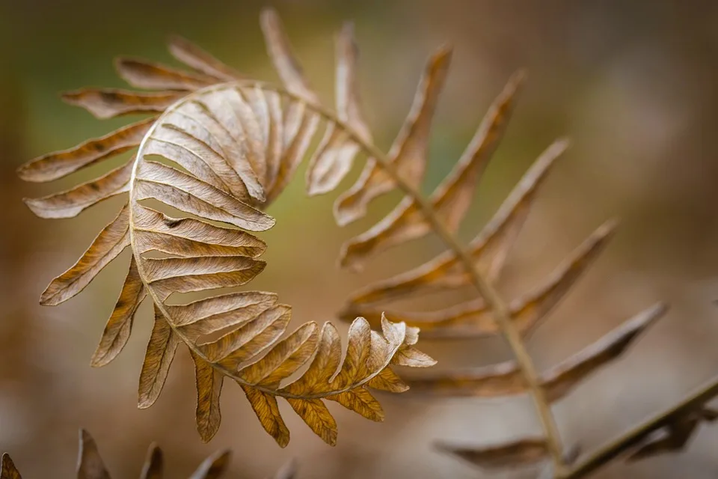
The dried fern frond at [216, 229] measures 4.9 cm across.
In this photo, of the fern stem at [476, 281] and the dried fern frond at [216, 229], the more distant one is the fern stem.
